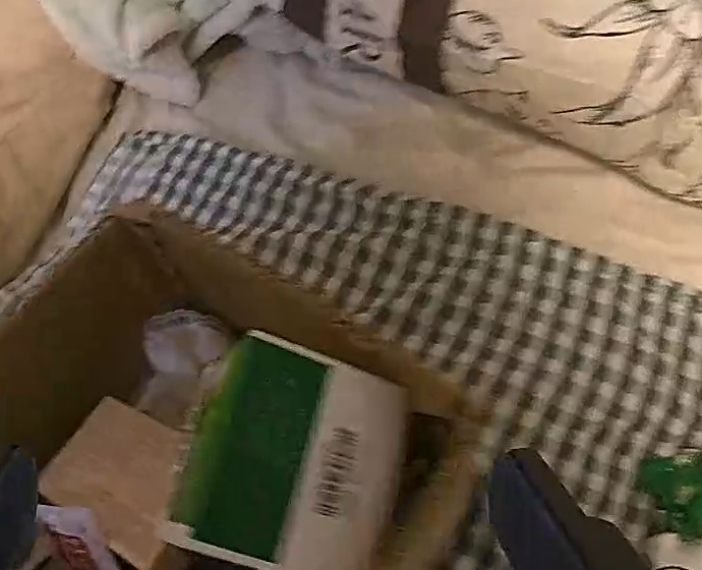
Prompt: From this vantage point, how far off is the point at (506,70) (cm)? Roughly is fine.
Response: Roughly 37 centimeters from the viewpoint.

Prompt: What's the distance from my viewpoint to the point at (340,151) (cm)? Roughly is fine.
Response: About 46 centimeters.

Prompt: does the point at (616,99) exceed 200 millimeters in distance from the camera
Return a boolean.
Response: True

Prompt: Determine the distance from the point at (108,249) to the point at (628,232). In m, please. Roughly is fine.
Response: Straight line: 0.34 meters.

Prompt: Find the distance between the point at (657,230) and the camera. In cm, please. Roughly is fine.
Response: About 41 centimeters.

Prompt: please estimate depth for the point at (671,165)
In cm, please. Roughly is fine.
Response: 38 centimeters, roughly.

